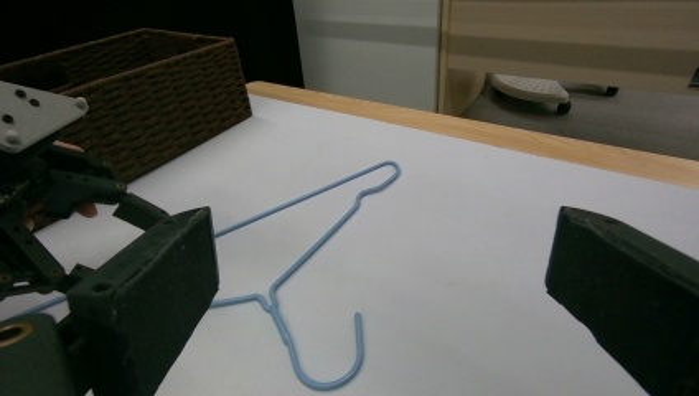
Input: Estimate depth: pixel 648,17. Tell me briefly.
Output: Roughly 1023 mm.
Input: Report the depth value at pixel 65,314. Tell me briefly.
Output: Somewhere near 292 mm.
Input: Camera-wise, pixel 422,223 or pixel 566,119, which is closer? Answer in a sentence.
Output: Pixel 422,223 is closer.
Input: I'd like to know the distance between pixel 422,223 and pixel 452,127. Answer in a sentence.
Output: They're about 215 mm apart.
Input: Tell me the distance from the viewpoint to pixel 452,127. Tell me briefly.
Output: Close to 497 mm.
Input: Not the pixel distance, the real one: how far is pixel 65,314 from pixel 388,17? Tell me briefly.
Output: 1469 mm
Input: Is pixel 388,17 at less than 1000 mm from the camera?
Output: nope
